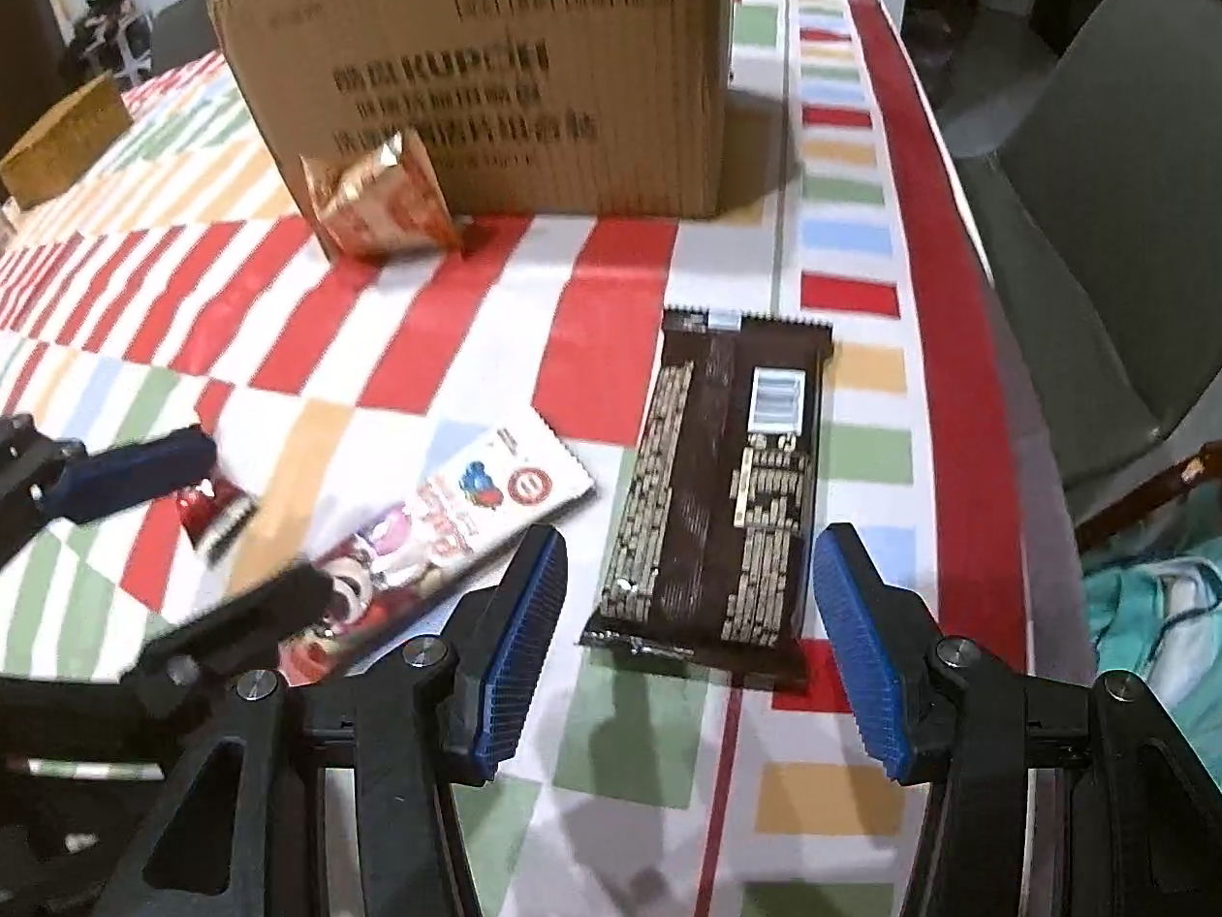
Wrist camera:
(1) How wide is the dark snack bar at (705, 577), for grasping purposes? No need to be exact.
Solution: 5 cm or so.
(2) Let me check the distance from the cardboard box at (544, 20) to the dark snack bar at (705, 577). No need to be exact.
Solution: Close to 19 cm.
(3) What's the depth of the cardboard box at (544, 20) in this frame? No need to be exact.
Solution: 18 cm from the camera.
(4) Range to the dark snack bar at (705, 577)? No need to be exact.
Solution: 16 cm.
